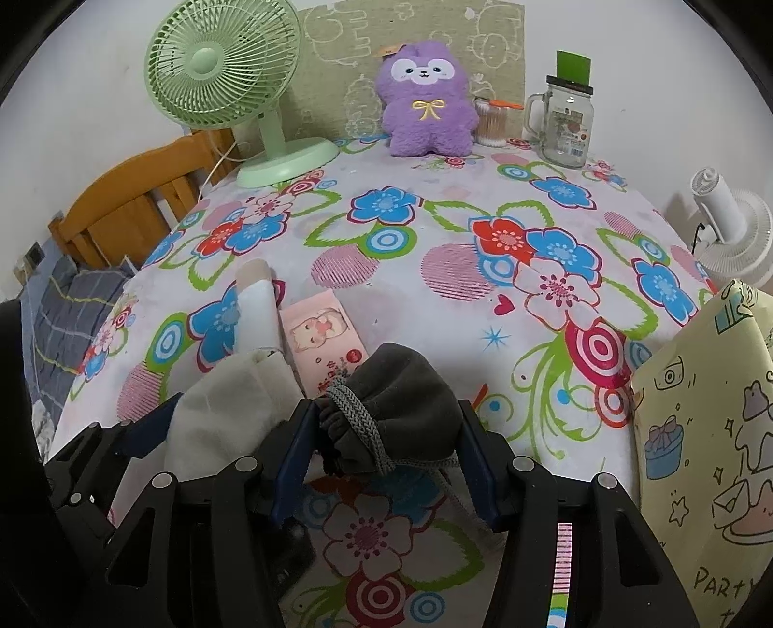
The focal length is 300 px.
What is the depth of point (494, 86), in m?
0.36
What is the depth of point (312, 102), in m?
0.41
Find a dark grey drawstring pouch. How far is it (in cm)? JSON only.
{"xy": [396, 411], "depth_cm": 10.8}
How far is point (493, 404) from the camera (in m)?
0.14
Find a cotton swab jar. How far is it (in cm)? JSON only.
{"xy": [493, 121], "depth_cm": 35.2}
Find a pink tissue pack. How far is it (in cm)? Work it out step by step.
Location: (324, 338)
Edges: (292, 356), (355, 329)
Span in pixels = sqrt((355 - 292)^2 + (356 - 329)^2) = 69 px
Real span ≈ 4.0 cm
Distance = focal length * real span / span in pixels = 300 * 4.0 / 69 = 17.4 cm
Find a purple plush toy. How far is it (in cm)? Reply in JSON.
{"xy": [425, 102], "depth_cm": 31.0}
